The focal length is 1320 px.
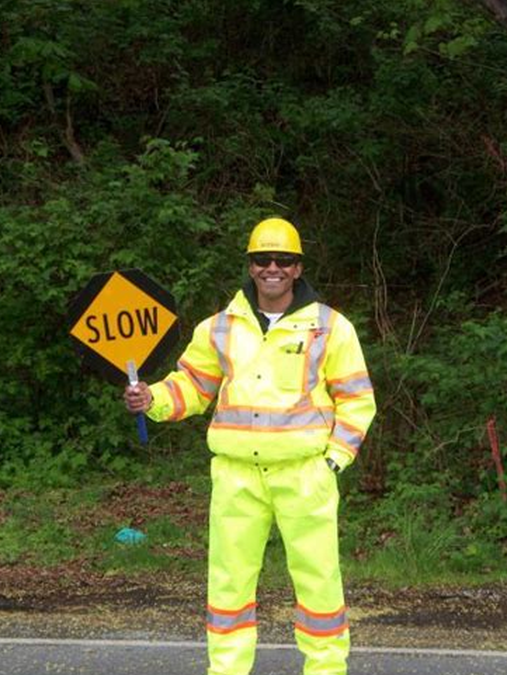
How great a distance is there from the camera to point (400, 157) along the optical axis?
13.2m

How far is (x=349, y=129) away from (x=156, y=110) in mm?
3222

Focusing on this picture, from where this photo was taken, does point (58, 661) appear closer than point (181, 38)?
Yes

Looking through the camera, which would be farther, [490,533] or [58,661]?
[490,533]

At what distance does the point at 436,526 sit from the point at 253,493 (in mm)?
3421

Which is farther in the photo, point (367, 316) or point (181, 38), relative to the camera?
point (181, 38)

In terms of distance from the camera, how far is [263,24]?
1577cm

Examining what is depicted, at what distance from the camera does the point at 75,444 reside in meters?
11.4

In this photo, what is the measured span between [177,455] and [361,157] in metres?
3.85

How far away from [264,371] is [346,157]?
329 inches

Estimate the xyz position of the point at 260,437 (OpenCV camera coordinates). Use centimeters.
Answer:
(3, 41, 538)

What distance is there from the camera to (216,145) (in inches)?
564

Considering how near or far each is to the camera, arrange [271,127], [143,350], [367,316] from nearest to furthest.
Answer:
[143,350] < [367,316] < [271,127]

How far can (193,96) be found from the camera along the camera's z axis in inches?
571

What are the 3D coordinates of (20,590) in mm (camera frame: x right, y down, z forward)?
(-1373, 1489, 7753)

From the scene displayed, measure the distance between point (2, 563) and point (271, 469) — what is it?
3.61 metres

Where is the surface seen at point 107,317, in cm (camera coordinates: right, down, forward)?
(-67, -9, 608)

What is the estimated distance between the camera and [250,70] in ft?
49.9

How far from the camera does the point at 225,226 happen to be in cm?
1218

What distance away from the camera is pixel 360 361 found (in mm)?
5596

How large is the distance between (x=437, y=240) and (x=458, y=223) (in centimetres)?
30

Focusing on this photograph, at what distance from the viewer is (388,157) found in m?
13.2

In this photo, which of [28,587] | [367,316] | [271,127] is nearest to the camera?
[28,587]
